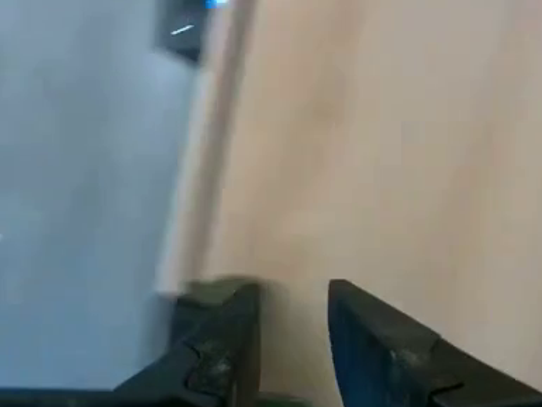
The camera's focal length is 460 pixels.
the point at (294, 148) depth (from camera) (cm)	26.5
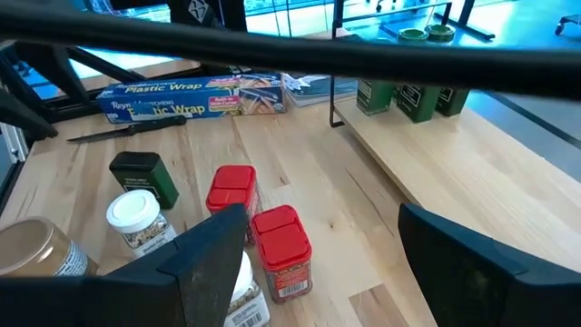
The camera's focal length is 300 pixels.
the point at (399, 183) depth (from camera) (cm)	37.7
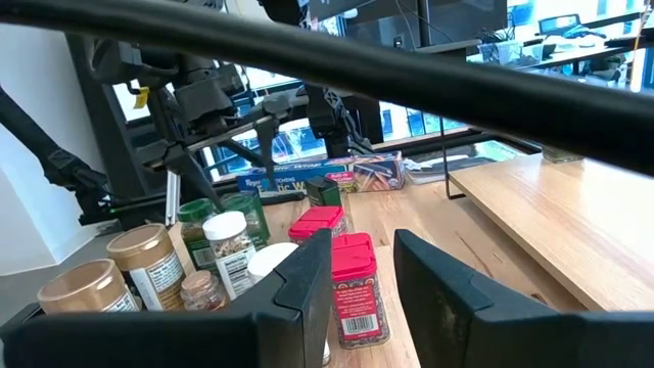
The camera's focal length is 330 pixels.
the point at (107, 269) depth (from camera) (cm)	29.8
